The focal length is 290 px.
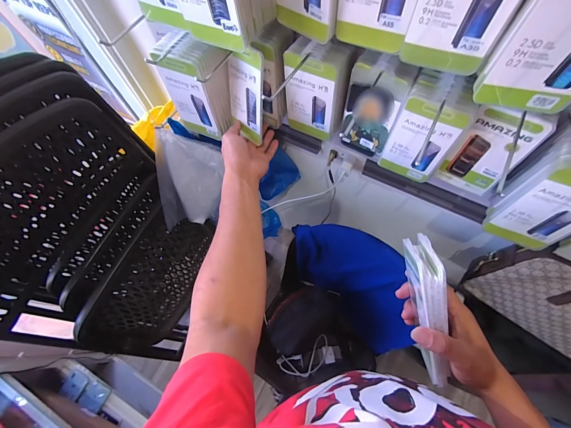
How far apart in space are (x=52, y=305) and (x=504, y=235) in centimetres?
97.7

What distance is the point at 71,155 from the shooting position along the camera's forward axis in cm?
65.5

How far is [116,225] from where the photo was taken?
76.7cm

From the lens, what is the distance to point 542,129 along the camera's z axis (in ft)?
1.208

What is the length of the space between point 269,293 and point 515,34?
1362 millimetres

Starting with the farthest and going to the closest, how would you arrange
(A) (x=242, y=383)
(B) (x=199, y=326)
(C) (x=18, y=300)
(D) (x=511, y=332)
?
(D) (x=511, y=332) → (C) (x=18, y=300) → (B) (x=199, y=326) → (A) (x=242, y=383)

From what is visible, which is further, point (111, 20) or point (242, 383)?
point (111, 20)

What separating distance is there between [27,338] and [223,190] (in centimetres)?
56.1

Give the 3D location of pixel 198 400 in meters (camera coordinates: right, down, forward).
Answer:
(-0.067, 0.145, 0.223)

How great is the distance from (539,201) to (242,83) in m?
0.471

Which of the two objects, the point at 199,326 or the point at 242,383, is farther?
the point at 199,326

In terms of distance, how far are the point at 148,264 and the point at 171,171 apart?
28.4 cm

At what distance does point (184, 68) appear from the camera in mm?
448

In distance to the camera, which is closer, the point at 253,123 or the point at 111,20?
the point at 253,123

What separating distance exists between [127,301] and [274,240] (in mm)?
821

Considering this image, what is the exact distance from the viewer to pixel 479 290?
28.94 inches

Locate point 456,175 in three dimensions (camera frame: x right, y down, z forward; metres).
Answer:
(0.294, -0.066, 0.493)

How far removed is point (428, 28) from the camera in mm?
311

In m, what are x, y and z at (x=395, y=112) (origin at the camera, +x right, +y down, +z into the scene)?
(0.165, -0.154, 0.433)

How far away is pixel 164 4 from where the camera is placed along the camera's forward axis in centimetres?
38.1

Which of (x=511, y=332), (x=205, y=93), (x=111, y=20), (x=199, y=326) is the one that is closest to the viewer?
(x=199, y=326)

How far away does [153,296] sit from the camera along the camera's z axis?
85.2 centimetres

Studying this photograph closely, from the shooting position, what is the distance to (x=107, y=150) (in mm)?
681
